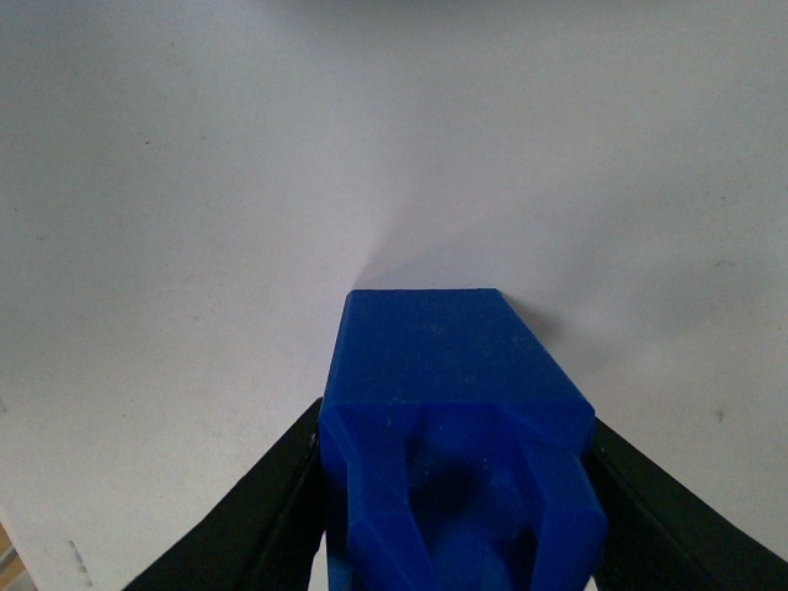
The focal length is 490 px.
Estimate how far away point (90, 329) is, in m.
0.137
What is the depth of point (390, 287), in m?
0.136
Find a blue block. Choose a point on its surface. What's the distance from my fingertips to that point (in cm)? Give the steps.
Where the fingertips would meet: pixel (433, 411), depth ≈ 10.0 cm
Blue block: pixel (456, 427), depth ≈ 7.6 cm
Forward = object depth - fingertip depth = 7.6 - 10.0 = -2.4 cm
Right of the fingertips ≈ 0.2 cm
Down from the fingertips ≈ -0.3 cm
Distance = sqrt(forward^2 + right^2 + down^2) = sqrt((-2.4)^2 + 0.2^2 + (-0.3)^2) = 2.4 cm
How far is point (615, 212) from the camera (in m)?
0.134
